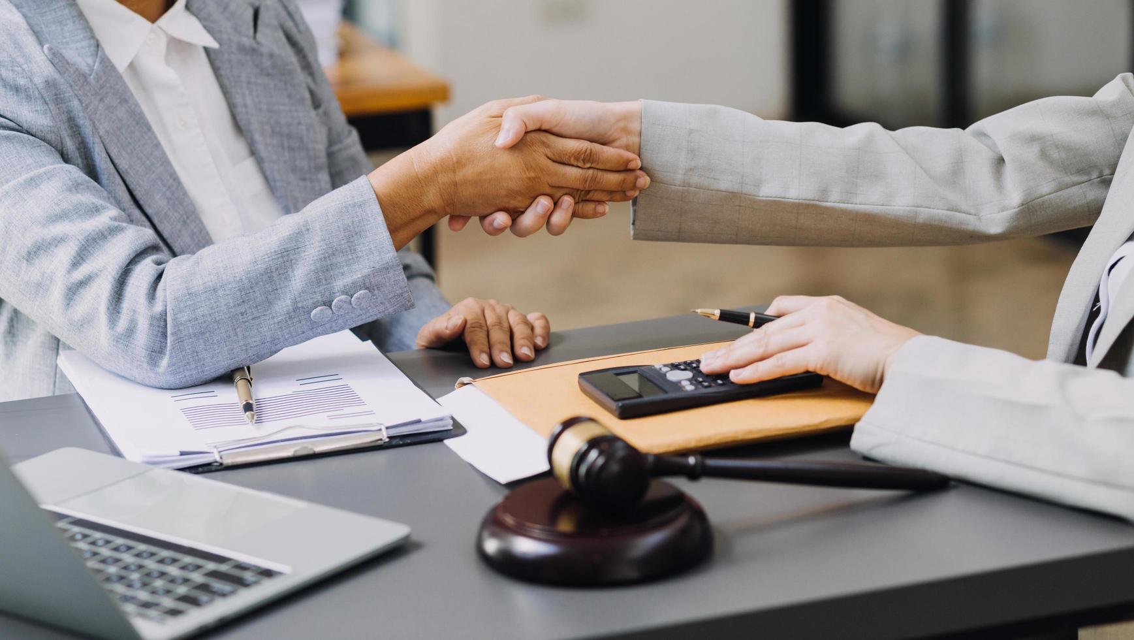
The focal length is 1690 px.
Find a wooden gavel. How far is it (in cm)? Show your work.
Location: (633, 467)
Edge pixels: (548, 461), (946, 481)
Size in pixels = √((946 - 548)² + (481 - 461)²) = 399 px
Real size ≈ 20.1 cm
Distance from the camera = focal length · real size / size in pixels = 1690 · 20.1 / 399 = 85.1 cm
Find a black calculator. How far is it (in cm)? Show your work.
Location: (676, 387)
Edge pixels: (583, 389), (821, 383)
Size in pixels = √((821 - 583)² + (389 - 383)²) = 238 px
Real size ≈ 14.6 cm
Distance from the camera = focal length · real size / size in pixels = 1690 · 14.6 / 238 = 103.7 cm
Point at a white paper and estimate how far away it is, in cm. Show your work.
Location: (280, 400)
Edge pixels: (96, 413), (440, 406)
Size in pixels = √((440 - 96)² + (413 - 406)²) = 344 px
Real size ≈ 21.8 cm
Distance from the camera = focal length · real size / size in pixels = 1690 · 21.8 / 344 = 107.1 cm
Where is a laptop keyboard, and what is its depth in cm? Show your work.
Location: (157, 569)
Edge pixels: (57, 526), (279, 573)
Size in pixels = √((279 - 57)² + (573 - 526)²) = 227 px
Real size ≈ 11.2 cm
Distance from the camera = focal length · real size / size in pixels = 1690 · 11.2 / 227 = 83.4 cm
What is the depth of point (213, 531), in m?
0.87
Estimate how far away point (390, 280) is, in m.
1.13
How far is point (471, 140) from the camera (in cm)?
124.6
